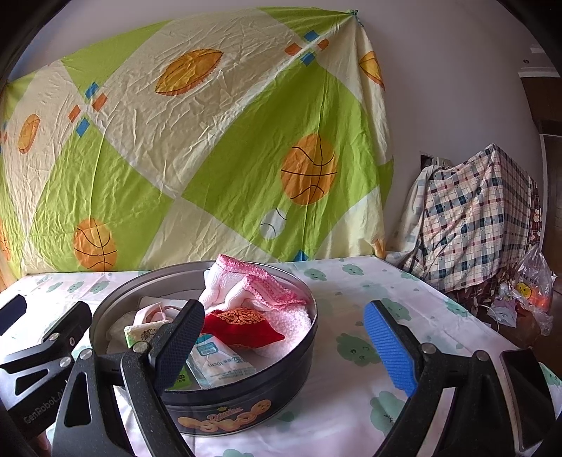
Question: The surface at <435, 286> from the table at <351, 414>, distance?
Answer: 50.2 centimeters

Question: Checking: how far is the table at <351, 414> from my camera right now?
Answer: 14.1 centimeters

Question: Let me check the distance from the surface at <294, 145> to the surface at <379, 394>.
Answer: 47.3 centimeters

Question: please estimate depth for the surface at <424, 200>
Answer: 51.2 centimeters

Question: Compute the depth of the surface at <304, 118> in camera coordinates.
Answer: 43.7 centimeters

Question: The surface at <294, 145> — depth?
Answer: 45.0 centimeters

